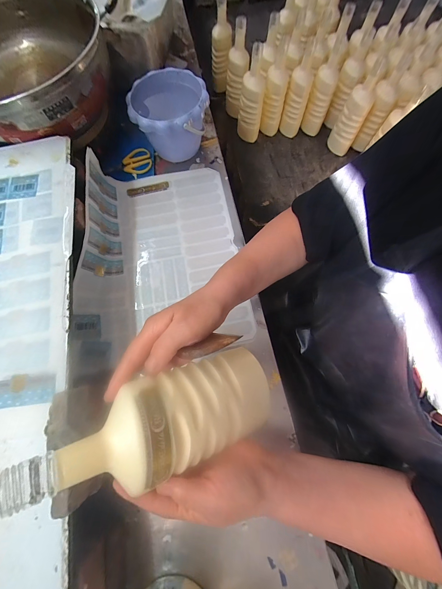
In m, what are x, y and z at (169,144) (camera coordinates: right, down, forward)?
(-0.111, -0.320, 0.501)

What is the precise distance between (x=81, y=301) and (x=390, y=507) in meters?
0.515

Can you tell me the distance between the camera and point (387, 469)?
0.296 metres

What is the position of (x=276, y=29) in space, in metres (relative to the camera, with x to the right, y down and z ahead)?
(0.198, -0.946, 0.838)

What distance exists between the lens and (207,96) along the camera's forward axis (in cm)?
44.3

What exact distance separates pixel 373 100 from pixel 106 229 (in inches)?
34.80

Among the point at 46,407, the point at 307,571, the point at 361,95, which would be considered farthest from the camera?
the point at 361,95

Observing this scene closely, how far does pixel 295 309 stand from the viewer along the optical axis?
1.520ft

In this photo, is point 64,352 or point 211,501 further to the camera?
point 64,352

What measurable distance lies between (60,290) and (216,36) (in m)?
1.184

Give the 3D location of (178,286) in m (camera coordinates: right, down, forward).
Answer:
(-0.083, -0.016, 0.458)

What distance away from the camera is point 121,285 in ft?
1.510

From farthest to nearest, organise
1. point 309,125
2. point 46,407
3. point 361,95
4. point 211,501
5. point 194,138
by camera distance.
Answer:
point 309,125 > point 361,95 > point 194,138 > point 46,407 > point 211,501

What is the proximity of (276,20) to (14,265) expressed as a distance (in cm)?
109.9

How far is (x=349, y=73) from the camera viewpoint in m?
0.780

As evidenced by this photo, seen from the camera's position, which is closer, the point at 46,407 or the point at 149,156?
the point at 46,407

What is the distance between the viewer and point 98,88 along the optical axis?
1.373 feet

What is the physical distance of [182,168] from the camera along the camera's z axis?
534mm

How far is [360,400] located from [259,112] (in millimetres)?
932

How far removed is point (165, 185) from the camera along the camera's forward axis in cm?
52.4

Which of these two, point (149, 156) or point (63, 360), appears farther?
point (149, 156)

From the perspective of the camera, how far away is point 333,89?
756mm

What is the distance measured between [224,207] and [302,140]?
65.4 centimetres
